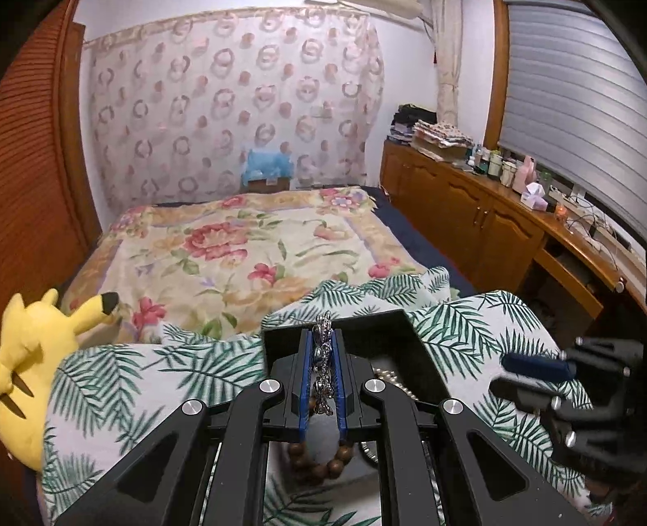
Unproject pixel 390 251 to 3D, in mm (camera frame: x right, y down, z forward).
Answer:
(252, -44, 934)

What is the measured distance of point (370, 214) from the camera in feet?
3.924

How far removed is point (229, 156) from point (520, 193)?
2.010m

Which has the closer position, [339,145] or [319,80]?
[319,80]

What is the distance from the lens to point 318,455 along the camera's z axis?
15.0 centimetres

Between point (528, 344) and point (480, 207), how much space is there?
1181 mm

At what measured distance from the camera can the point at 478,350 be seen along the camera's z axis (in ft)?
0.812

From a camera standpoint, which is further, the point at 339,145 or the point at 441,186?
the point at 339,145

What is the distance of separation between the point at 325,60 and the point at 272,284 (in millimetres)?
1752

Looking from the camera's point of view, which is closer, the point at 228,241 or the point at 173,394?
the point at 173,394

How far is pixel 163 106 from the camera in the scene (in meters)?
1.274

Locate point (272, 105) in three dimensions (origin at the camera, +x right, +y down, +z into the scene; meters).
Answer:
(-0.377, -1.177, 1.580)

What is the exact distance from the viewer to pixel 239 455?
4.7 centimetres

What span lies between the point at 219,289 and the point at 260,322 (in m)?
0.195

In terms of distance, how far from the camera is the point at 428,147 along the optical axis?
1.518 meters

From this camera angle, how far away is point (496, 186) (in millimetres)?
1178

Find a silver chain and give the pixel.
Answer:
(323, 363)

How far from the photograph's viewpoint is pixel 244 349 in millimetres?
236
